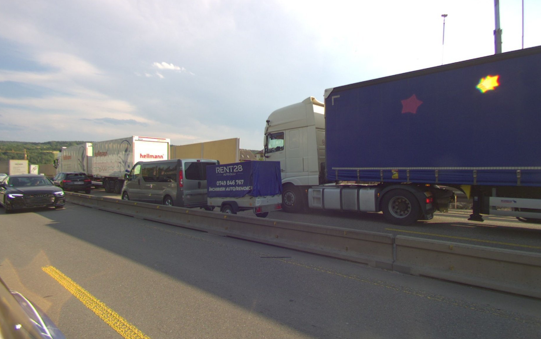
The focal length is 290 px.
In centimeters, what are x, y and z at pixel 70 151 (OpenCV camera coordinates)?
(-1862, -164, 2720)

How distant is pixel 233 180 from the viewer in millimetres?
8324

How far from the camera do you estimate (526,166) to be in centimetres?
620

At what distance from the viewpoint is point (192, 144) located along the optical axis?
29.1 meters

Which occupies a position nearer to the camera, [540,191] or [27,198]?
[540,191]

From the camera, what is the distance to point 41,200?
12.2m

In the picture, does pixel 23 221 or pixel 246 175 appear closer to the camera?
pixel 246 175

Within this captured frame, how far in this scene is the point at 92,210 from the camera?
465 inches

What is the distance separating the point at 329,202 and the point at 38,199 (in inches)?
466

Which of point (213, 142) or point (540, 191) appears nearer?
point (540, 191)

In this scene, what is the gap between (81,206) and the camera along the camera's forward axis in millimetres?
13365

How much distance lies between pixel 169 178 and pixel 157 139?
10.5 metres

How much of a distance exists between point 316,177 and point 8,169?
201 ft

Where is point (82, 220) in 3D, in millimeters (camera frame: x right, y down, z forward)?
(-5899, 1571, 9176)

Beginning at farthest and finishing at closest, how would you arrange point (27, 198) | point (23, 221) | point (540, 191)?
point (27, 198), point (23, 221), point (540, 191)

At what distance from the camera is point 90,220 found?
9.31 m

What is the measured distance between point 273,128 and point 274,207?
4.21 metres

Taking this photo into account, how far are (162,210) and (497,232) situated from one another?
28.2 feet

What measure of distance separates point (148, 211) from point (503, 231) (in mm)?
9449

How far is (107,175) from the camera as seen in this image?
21095 mm

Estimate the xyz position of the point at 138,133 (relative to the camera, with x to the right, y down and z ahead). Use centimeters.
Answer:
(-826, -216, 1836)

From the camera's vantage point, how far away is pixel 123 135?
19.2 m

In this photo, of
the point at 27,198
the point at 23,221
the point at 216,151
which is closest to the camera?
the point at 23,221
